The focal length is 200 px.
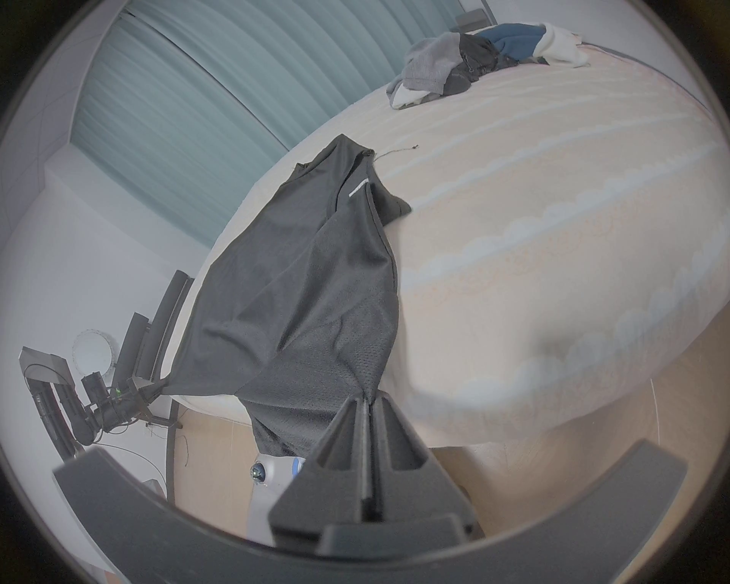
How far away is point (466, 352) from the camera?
9.1cm

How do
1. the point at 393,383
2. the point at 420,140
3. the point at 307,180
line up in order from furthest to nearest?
the point at 307,180 > the point at 420,140 > the point at 393,383

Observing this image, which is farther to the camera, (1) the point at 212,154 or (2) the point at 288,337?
(1) the point at 212,154

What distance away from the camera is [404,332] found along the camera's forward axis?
0.11m

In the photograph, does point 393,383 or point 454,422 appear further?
point 393,383

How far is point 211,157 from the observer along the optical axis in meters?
1.26

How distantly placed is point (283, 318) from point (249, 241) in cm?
29.3

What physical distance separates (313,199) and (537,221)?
28.1 centimetres

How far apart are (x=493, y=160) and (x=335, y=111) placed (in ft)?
5.17

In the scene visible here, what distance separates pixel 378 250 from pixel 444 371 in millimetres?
90

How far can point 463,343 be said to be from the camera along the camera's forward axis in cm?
9.4

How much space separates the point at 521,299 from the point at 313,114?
1715 millimetres

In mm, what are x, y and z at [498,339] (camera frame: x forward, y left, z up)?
(84, -66, -23)

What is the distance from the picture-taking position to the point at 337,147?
0.33m

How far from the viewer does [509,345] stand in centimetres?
8.1

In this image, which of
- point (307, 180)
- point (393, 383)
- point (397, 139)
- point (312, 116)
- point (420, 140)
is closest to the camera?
point (393, 383)

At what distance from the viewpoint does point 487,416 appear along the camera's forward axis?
2.99 inches

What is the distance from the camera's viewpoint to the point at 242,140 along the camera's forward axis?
3.918 feet

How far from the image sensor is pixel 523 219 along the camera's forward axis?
9.9 centimetres

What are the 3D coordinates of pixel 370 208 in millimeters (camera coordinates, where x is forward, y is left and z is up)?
(153, -5, 68)

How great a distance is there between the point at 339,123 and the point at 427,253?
816mm

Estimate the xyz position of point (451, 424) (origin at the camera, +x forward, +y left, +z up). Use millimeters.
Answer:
(81, -43, -65)

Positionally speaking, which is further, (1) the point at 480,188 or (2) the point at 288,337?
(2) the point at 288,337
